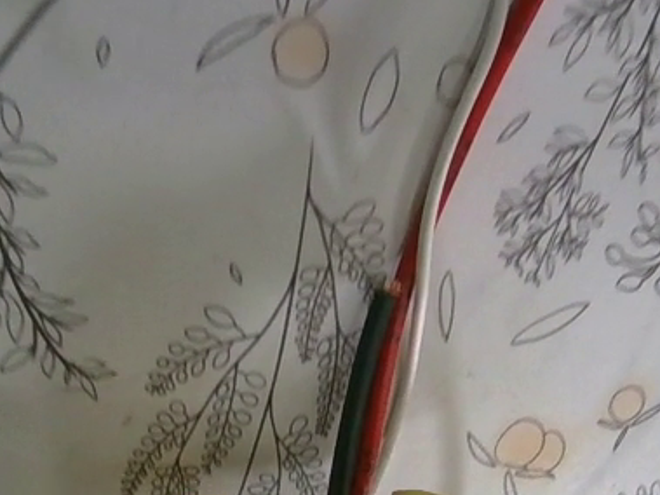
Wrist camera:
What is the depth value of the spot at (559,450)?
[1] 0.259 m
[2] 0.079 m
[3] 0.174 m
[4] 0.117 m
4
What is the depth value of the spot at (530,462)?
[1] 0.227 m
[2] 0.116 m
2
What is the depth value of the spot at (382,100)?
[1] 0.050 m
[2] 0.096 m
2
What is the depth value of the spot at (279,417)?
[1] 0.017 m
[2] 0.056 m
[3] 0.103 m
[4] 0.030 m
3
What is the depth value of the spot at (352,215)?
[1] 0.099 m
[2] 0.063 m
1
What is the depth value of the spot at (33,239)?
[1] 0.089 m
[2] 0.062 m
1
